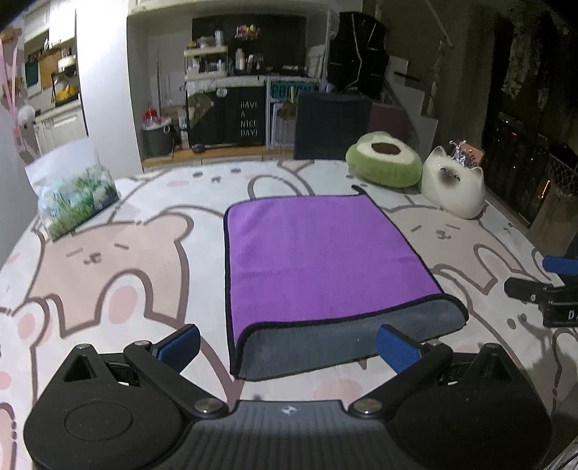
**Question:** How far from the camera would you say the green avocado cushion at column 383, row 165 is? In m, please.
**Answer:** 0.512 m

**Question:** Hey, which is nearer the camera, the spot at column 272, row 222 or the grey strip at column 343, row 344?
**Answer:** the grey strip at column 343, row 344

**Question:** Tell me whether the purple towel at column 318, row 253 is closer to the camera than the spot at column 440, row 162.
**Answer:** yes

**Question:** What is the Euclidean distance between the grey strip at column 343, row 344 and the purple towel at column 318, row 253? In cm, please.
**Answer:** 15.1 cm

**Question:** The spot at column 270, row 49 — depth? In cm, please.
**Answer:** 172.4 cm

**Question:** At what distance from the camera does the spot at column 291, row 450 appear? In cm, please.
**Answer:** 4.6 cm

